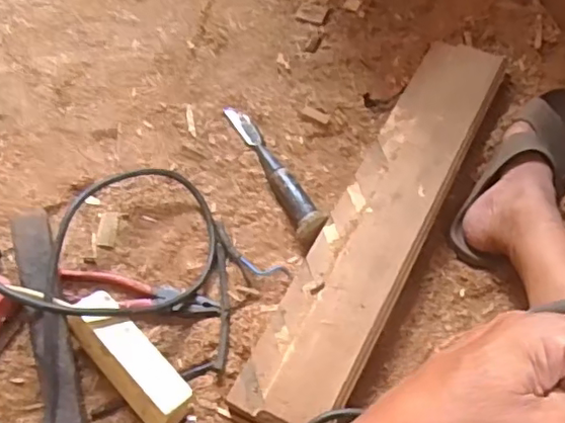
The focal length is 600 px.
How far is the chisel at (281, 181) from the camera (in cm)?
80.4
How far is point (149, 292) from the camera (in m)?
0.68
